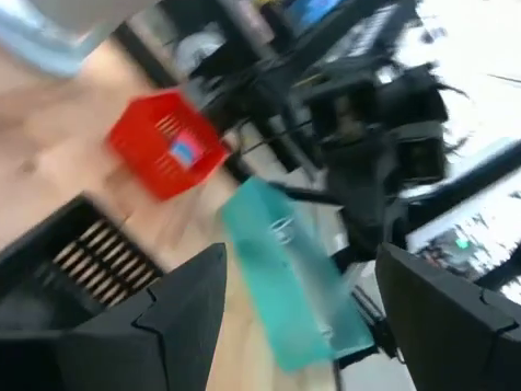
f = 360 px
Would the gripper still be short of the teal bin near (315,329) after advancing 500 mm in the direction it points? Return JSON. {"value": false}
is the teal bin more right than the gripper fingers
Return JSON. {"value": true}
